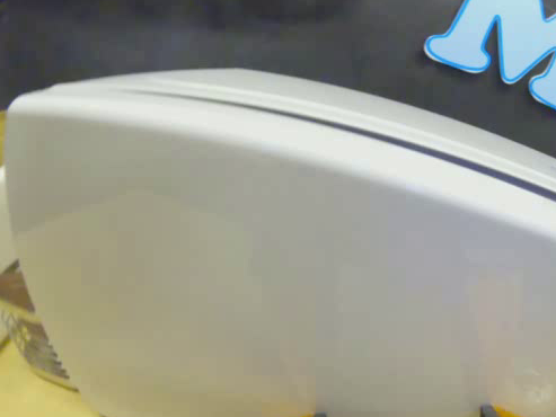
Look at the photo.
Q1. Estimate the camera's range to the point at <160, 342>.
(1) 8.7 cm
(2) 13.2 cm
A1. 2

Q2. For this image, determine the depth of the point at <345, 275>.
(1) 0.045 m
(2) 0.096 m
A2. 2

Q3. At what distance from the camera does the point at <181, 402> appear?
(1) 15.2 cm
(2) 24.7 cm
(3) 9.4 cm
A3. 1

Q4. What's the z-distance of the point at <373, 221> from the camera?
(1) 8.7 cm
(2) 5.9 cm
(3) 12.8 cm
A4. 1

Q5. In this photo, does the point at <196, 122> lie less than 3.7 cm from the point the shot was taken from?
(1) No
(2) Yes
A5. 1

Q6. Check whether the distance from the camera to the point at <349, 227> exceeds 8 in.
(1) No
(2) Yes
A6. 1

